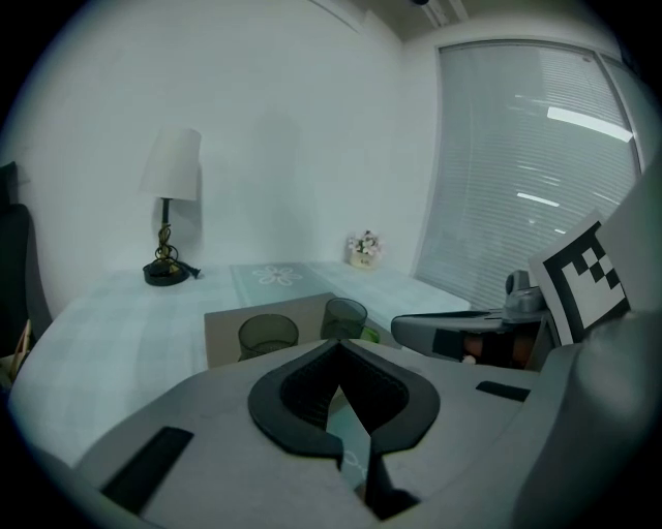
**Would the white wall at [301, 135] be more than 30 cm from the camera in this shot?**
yes

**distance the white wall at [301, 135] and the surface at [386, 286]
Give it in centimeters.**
approx. 65.1 cm

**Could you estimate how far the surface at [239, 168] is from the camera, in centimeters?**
approx. 40.5 cm

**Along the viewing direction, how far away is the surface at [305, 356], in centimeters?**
approx. 7.8 cm

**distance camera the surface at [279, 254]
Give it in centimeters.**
approx. 59.2 cm

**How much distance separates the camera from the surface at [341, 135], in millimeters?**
approx. 574 mm

